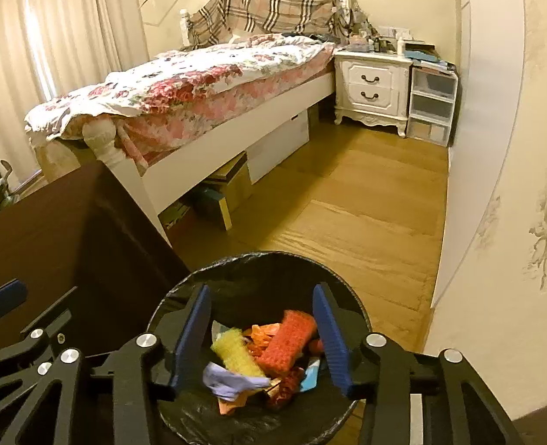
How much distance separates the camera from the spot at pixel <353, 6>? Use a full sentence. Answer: The spot at pixel <353, 6> appears at a camera distance of 146.7 cm.
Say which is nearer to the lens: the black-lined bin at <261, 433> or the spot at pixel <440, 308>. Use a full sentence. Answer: Between the black-lined bin at <261, 433> and the spot at pixel <440, 308>, the lens is nearest to the black-lined bin at <261, 433>.
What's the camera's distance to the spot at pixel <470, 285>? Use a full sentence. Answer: From the look of it, the spot at pixel <470, 285> is 39.9 cm from the camera.
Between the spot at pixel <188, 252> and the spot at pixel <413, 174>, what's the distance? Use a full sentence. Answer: The actual distance between the spot at pixel <188, 252> and the spot at pixel <413, 174> is close to 118.6 cm.
